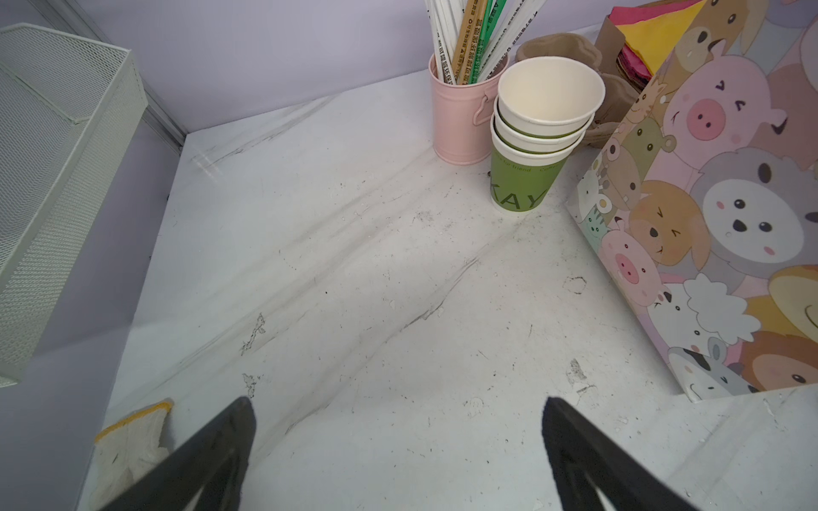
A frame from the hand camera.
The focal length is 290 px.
Input: Gust hitting the white cartoon-animal paper bag at x=691, y=205 on its outward-facing side: would it move right or left in the photo?
Output: left
Input: The white cartoon-animal paper bag at x=691, y=205 would linger in the frame longest under a pan in which direction, left or right?
Output: right
Input: With the picture turned half a revolution, where would the gripper lie relative to the pink cup, left or right?
Output: right
